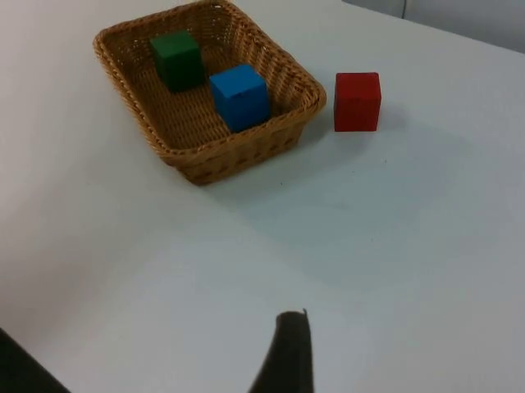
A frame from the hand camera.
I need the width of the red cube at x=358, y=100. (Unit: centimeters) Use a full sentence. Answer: The breadth of the red cube at x=358, y=100 is about 5.0 cm.
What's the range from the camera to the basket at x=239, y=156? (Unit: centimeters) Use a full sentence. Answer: The basket at x=239, y=156 lies at roughly 52.7 cm from the camera.
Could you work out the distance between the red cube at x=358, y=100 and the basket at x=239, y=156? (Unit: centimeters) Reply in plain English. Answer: Straight-line distance, the red cube at x=358, y=100 to the basket at x=239, y=156: 15.0 cm.
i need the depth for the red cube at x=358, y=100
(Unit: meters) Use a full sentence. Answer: The depth of the red cube at x=358, y=100 is 0.556 m.
